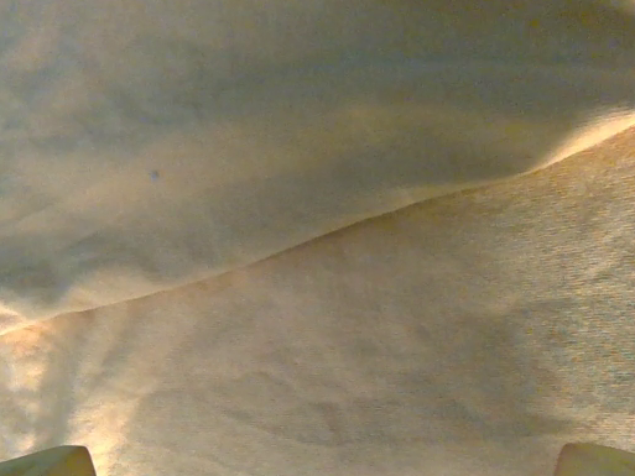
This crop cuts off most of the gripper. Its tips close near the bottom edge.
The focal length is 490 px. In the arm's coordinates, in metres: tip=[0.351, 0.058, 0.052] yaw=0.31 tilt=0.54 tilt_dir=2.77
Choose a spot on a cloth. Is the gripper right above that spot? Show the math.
Cloth: at (321, 378)
Going straight down, the gripper lands at: (387, 400)
Gap right in the picture: about -0.019 m
Gap up in the picture: about 0.004 m
Picture right, in the arm's axes = (cos(yaw), sin(yaw)) = (cos(0.31), sin(0.31)) = (0.952, 0.305)
Picture up, in the arm's axes = (-sin(yaw), cos(yaw)) = (-0.305, 0.952)
Move = gap right * picture right + gap up * picture up = -0.019 * (0.952, 0.305) + 0.004 * (-0.305, 0.952) = (-0.019, -0.002) m
Target = tip + move = (0.351, 0.058) + (-0.019, -0.002) = (0.332, 0.056) m
Length of the move = sqrt((-0.019)^2 + (-0.002)^2) = 0.019 m
Lined up (within 0.02 m)? 0.019 < 0.02, so yes
